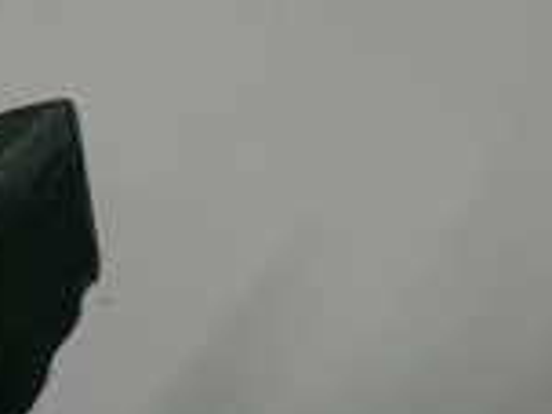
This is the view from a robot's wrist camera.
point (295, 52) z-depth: 22.1 centimetres.
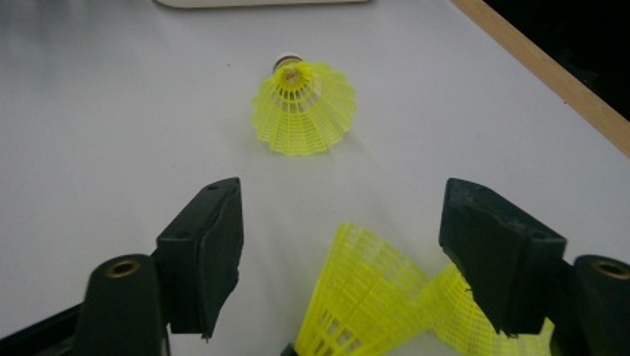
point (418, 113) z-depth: 26.5 centimetres.
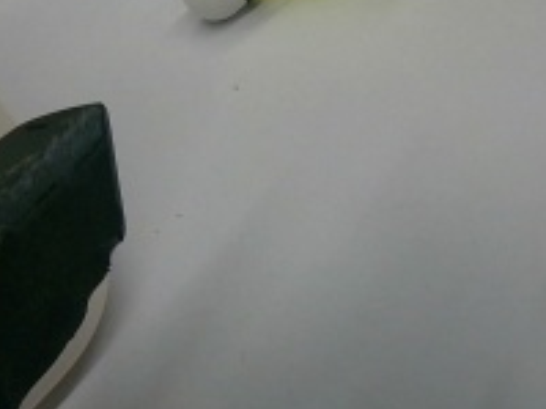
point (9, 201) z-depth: 7.4 centimetres.
